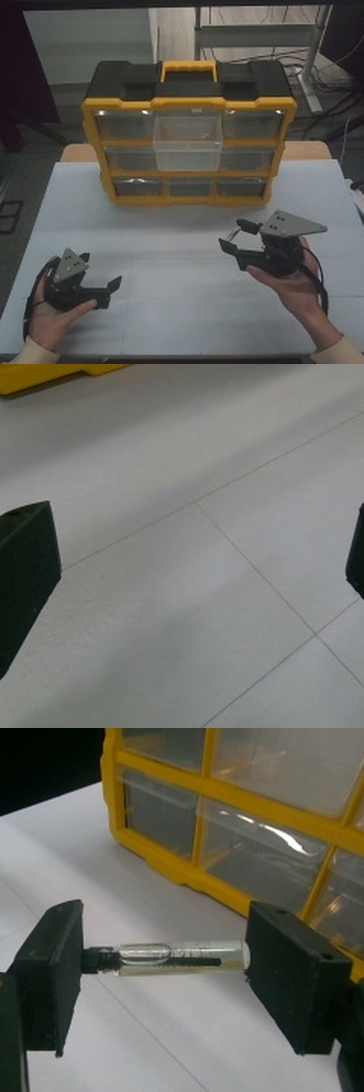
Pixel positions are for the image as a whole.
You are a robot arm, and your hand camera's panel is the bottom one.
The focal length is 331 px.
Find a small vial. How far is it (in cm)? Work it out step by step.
Pixel: (178, 956)
Endpoints: (82, 962), (247, 955)
Span in pixels = sqrt((247 - 82)^2 + (962 - 955)^2) = 165 px
Physical span: about 4.3 cm
Distance from the camera = focal length * physical span / span in pixels = 331 * 4.3 / 165 = 8.6 cm
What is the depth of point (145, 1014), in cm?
25.5
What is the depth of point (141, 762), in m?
0.34
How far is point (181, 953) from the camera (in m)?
0.08
